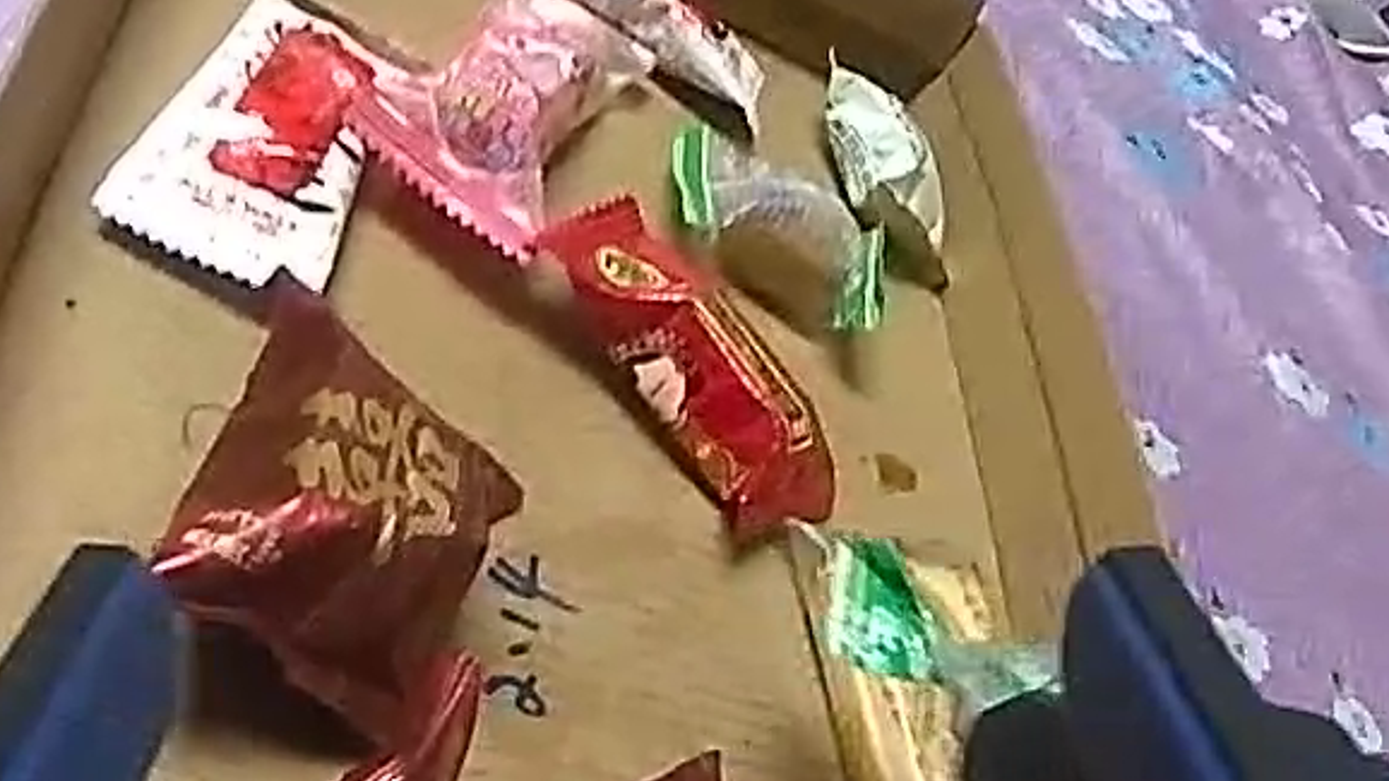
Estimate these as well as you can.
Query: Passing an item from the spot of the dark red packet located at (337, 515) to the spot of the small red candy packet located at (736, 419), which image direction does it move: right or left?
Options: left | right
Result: right
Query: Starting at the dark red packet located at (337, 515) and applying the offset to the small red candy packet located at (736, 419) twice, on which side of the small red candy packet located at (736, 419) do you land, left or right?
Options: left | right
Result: right
